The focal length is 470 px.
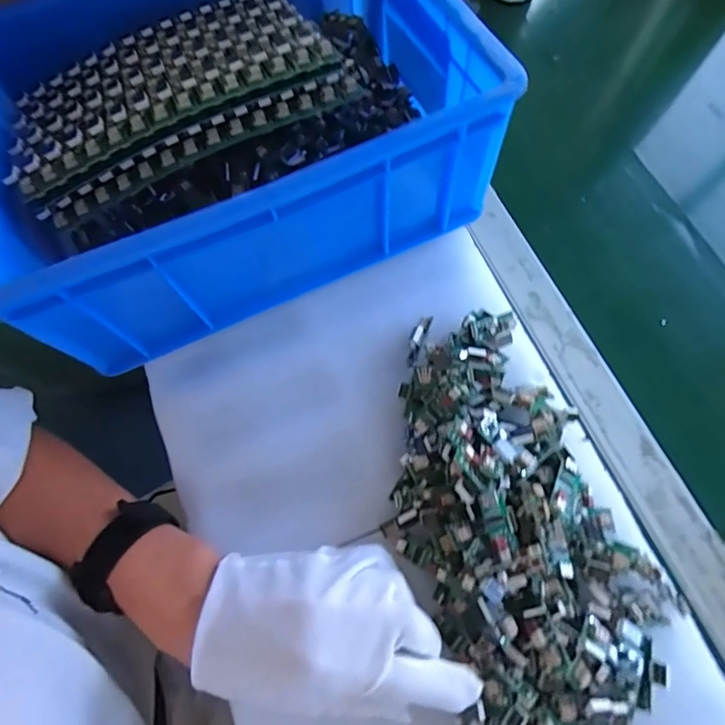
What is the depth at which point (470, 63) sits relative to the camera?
0.291 metres

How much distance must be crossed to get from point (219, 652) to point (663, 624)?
253 mm

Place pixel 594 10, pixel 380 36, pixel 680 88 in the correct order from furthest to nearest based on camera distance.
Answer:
pixel 594 10, pixel 680 88, pixel 380 36

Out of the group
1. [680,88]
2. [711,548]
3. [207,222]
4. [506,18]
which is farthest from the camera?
[680,88]

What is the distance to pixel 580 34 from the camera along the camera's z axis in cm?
125.9

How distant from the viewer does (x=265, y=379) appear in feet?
1.189

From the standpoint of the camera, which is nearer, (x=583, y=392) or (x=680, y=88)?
(x=583, y=392)

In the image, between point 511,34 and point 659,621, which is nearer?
point 659,621

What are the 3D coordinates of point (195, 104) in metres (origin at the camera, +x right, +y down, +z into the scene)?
(-0.105, -0.162, 0.281)

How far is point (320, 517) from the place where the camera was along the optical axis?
0.326 metres

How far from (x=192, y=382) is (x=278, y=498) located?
108mm

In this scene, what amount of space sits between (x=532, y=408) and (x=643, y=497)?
0.387ft

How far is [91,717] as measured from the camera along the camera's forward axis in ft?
0.835

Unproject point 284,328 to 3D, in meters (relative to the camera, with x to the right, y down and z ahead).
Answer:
(-0.060, -0.028, 0.364)

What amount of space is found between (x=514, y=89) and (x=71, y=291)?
278 millimetres

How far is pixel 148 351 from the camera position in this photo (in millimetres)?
342

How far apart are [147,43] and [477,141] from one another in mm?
261

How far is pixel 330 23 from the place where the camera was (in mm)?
406

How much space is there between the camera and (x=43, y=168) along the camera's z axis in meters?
0.283

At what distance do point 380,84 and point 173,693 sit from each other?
52.5cm

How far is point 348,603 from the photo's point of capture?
9.98 inches

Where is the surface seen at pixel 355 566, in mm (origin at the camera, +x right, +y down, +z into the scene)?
(-4, 112, 273)

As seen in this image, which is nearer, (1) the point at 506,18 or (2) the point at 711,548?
(2) the point at 711,548
